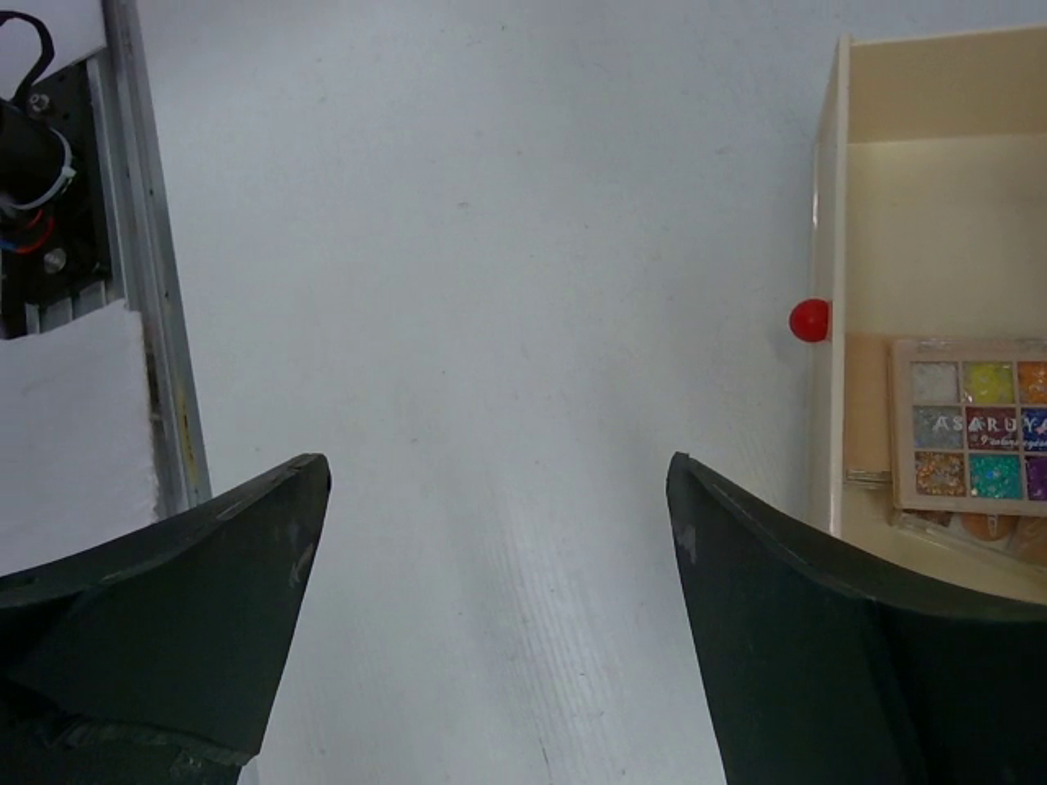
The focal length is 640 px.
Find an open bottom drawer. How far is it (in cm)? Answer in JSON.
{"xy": [826, 246], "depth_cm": 27.1}
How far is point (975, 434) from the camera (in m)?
0.253
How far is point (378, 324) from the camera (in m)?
0.381
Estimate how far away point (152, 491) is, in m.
0.394
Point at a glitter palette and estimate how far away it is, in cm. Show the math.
Location: (982, 439)
Edge pixels: (968, 342), (968, 511)
Size in the image = 511 - 342 = 169 px
True size ≈ 6.9 cm
Depth = focal length * true size / size in the image = 640 * 6.9 / 169 = 26.1 cm
